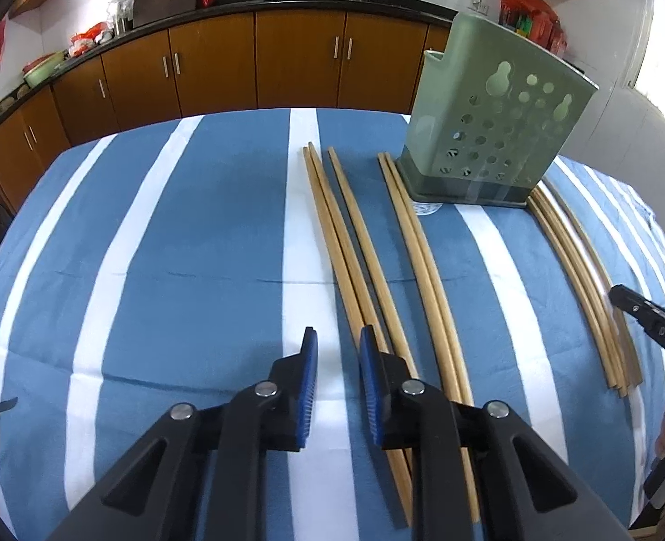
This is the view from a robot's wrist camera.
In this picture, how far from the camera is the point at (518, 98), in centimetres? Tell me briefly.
The distance between the lens and the point at (518, 98) is 12.7 centimetres.
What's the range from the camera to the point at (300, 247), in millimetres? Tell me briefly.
Along the camera's viewing axis, the point at (300, 247) is 169 millimetres out.
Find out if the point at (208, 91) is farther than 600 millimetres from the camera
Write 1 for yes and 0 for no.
1
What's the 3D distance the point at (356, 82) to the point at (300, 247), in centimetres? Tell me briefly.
Measured in 3D, the distance from the point at (356, 82) to the point at (300, 247) is 128.5 centimetres.
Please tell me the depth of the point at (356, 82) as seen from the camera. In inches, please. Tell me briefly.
Relative to the camera, the point at (356, 82) sits at a depth of 43.5 inches.
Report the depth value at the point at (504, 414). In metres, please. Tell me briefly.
The point at (504, 414) sits 0.060 metres from the camera.
